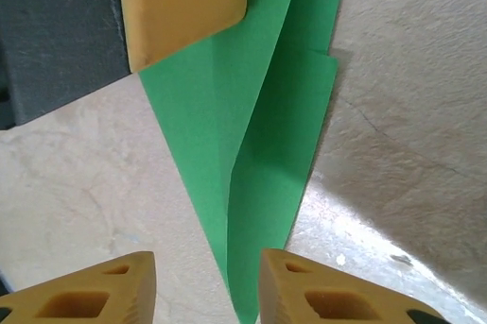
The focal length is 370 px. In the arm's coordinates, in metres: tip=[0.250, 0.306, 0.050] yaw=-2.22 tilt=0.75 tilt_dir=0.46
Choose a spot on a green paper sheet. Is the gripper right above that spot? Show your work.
Green paper sheet: at (240, 99)
Going straight down, the gripper lands at: (283, 221)
Error right in the image ≈ -0.017 m
Error up in the image ≈ 0.040 m
Image right, in the arm's axes = (cos(yaw), sin(yaw)) = (cos(-2.22), sin(-2.22)) = (-0.605, -0.797)
Image up, in the arm's axes = (-sin(yaw), cos(yaw)) = (0.797, -0.605)
Move = error right × image right + error up × image up = -0.017 × (-0.605, -0.797) + 0.040 × (0.797, -0.605) = (0.042, -0.011) m
New position = tip + move = (0.250, 0.306) + (0.042, -0.011) = (0.292, 0.295) m
Distance to move = √(0.042² + (-0.011)²) = 0.043 m
Lined up (within 0.02 m)? 0.043 ≥ 0.02, so no
